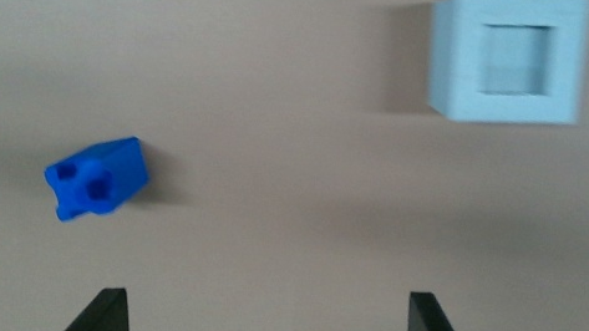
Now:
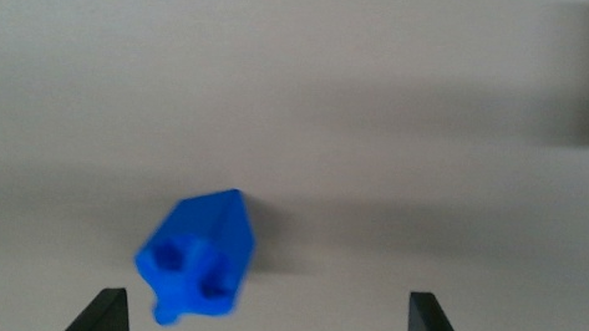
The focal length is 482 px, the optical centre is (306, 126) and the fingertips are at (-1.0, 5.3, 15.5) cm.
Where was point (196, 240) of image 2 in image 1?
[90, 160]
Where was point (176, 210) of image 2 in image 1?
[88, 148]
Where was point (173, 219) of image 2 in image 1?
[83, 152]
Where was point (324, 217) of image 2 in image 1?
[203, 162]
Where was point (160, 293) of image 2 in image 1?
[59, 195]
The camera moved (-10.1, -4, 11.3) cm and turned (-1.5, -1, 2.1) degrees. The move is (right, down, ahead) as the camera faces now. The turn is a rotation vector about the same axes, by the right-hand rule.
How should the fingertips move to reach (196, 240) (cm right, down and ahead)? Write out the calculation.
Match in image 1: (90, 160)
Lens distortion: small
Corrected for the turn = (90, 160) rotated by (1.5, 1, -2.1) degrees = (102, 155)
Disparity in x = 102 - 196 = -94 px
Pixels from centre = 102 - 306 = -204 px
Depth = (focal length * move right - pixels from centre * move ahead) / disparity = (482 * (-10.1) - (-204) * 11.3) / (-94) = (-4868.2 - (-2305.2)) / (-94) = -2563 / (-94) = 27.3 cm
Right of the camera = (x - centre x) * depth / focal length = (196 - 306) * 27.3 / 482 = -6.2 cm
Down from the camera = (y - centre y) * depth / focal length = (240 - 126) * 27.3 / 482 = 6.5 cm
From the fingertips = (right, down, depth) - fingertips = (-6.2, 6.5, 27.3) - (-1.0, 5.3, 15.5) = (-5.2, 1.2, 11.8) cm
Would the fingertips close on that exact spot? no
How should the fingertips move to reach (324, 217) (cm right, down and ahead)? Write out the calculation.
Match in image 1: (203, 162)
Lens distortion: small
Corrected for the turn = (203, 162) rotated by (1.5, 1, -2.1) degrees = (213, 153)
Disparity in x = 213 - 324 = -111 px
Pixels from centre = 213 - 306 = -93 px
Depth = (focal length * move right - pixels from centre * move ahead) / disparity = (482 * (-10.1) - (-93) * 11.3) / (-111) = (-4868.2 - (-1050.9)) / (-111) = -3817.3 / (-111) = 34.4 cm
Right of the camera = (x - centre x) * depth / focal length = (324 - 306) * 34.4 / 482 = 1.3 cm
Down from the camera = (y - centre y) * depth / focal length = (217 - 126) * 34.4 / 482 = 6.5 cm
From the fingertips = (right, down, depth) - fingertips = (1.3, 6.5, 34.4) - (-1.0, 5.3, 15.5) = (2.3, 1.2, 18.9) cm
Would the fingertips close on that exact spot? no
